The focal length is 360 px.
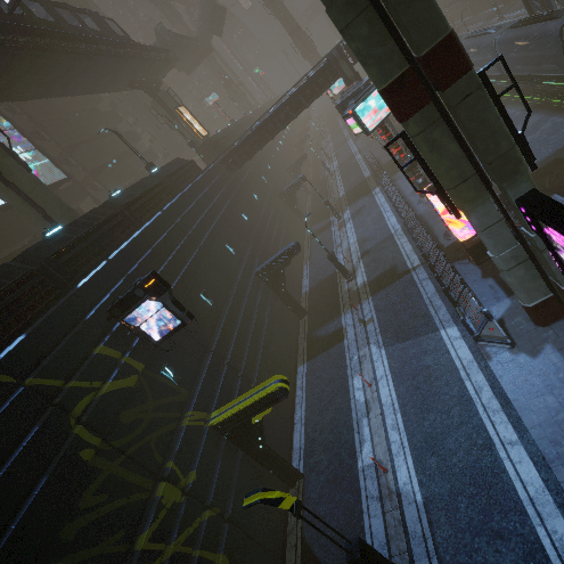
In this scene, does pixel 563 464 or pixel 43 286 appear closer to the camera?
pixel 563 464

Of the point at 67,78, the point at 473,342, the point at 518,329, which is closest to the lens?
the point at 518,329

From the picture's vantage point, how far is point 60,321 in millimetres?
11963

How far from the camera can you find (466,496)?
11.1 m

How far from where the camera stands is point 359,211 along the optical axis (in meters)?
33.8

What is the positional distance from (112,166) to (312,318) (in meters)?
27.4

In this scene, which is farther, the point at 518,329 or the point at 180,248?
the point at 180,248

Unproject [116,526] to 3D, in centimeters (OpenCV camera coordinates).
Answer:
(-445, 659, 1029)

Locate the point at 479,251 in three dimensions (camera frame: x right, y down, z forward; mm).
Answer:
(9454, -1511, 17201)

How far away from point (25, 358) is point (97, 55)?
26.0m

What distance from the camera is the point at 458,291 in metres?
16.6

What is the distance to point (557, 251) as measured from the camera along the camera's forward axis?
919 centimetres

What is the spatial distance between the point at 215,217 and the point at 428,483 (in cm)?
1945

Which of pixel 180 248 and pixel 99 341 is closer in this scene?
pixel 99 341

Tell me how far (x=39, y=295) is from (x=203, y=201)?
14041 mm

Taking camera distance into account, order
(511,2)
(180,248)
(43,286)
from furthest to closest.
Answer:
(511,2)
(180,248)
(43,286)

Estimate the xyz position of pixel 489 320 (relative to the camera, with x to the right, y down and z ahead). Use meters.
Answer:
(8.00, 1.46, 13.96)

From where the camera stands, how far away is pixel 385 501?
12.7 meters

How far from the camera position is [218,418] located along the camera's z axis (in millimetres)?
14241

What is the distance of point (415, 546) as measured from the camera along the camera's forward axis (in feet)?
36.7

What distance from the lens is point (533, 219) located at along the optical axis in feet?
29.5

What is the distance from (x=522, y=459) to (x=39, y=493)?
42.5ft

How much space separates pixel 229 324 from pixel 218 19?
56.2m
